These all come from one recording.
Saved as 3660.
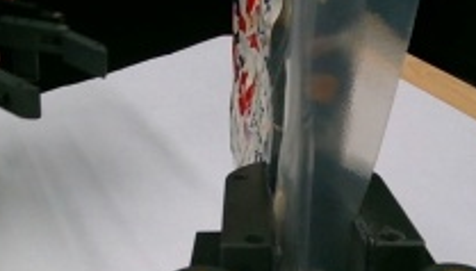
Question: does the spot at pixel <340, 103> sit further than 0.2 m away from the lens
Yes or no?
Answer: No.

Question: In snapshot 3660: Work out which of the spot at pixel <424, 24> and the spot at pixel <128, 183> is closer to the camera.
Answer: The spot at pixel <128, 183>.

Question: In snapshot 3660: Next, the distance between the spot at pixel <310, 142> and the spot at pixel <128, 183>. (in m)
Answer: 0.392 m.

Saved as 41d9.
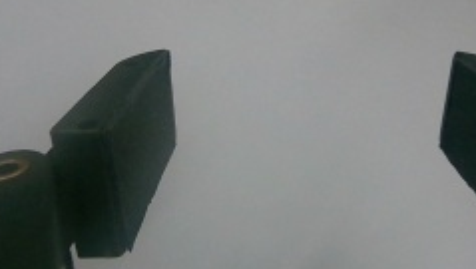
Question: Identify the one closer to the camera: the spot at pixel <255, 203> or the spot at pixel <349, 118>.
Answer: The spot at pixel <255, 203>.

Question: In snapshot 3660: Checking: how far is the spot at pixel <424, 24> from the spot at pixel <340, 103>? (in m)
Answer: 1.669 m.

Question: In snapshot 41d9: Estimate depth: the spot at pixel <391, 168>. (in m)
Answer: 0.201 m.

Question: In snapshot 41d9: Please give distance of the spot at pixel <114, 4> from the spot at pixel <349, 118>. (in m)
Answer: 0.164 m.

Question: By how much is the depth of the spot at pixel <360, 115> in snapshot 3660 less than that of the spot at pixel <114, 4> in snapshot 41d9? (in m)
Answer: 0.207 m.

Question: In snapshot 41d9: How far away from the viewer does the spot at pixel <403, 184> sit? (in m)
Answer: 0.195 m.

